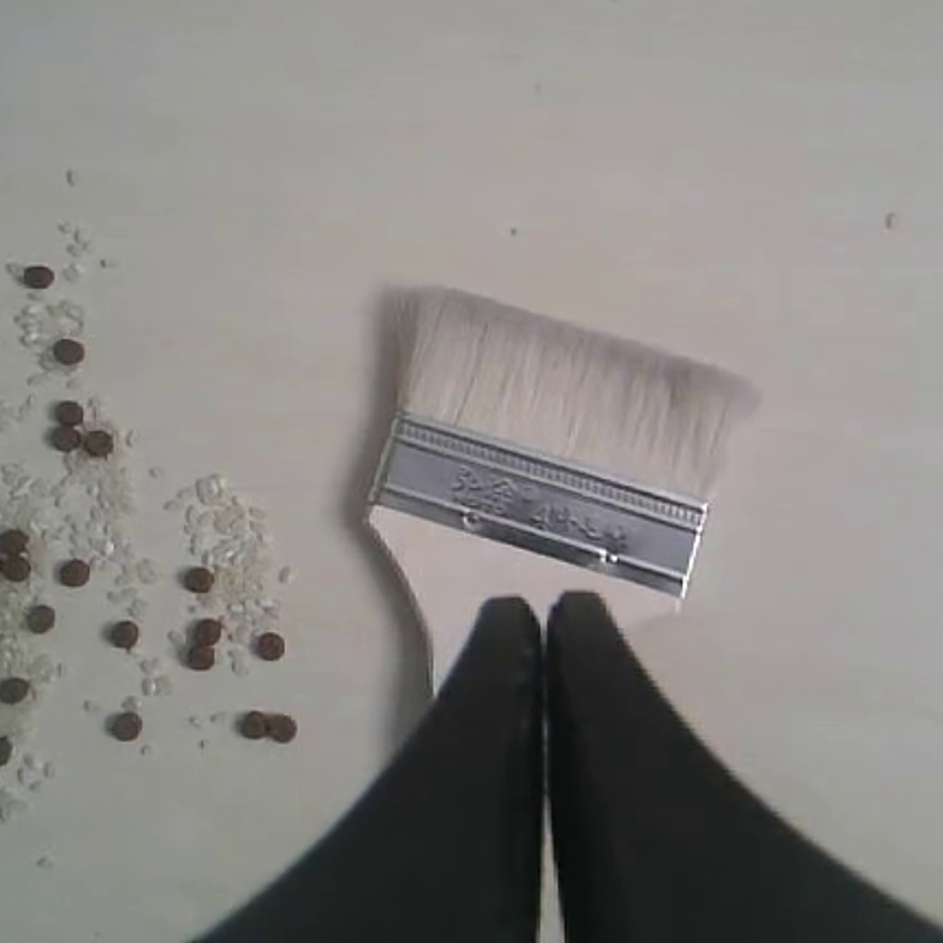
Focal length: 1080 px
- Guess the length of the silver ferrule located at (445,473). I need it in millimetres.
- About 94mm.
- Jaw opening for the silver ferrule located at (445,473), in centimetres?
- About 3cm.
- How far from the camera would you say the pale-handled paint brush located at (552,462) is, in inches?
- About 12in.
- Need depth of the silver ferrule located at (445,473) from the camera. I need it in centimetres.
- About 31cm.
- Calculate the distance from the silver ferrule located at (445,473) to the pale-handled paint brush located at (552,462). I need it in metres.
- About 0.03m.
